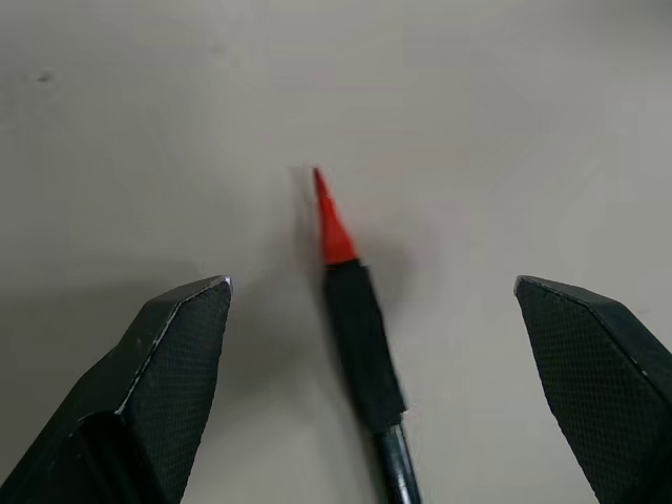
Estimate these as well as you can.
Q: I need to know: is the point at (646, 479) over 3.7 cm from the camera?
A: Yes.
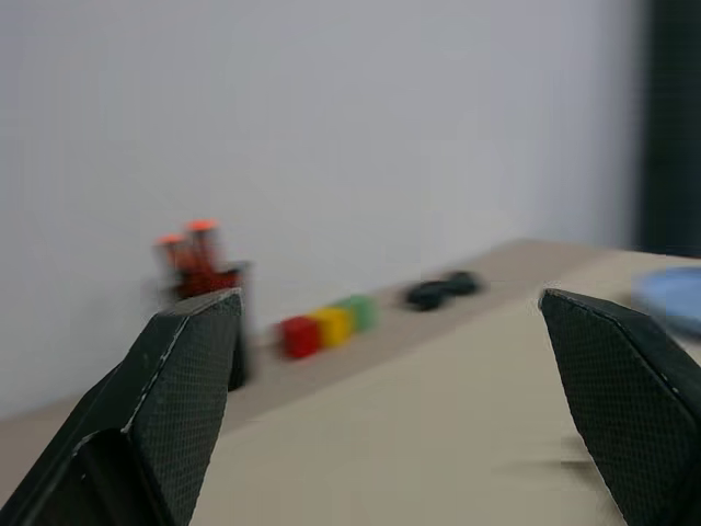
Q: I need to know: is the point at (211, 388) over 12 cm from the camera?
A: No.
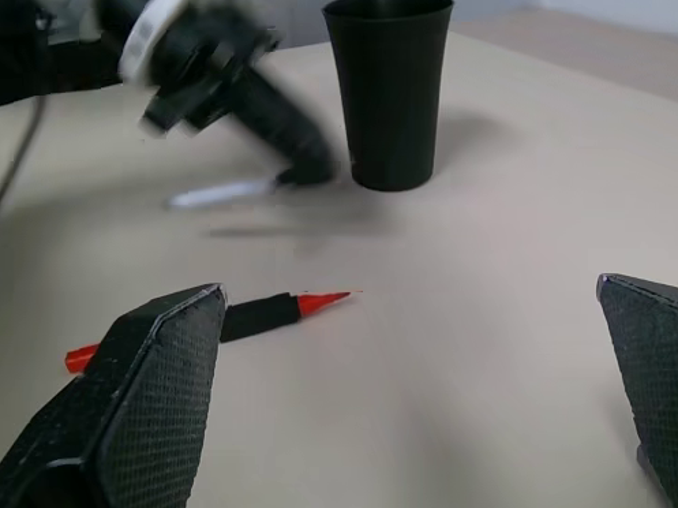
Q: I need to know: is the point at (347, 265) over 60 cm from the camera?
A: No.
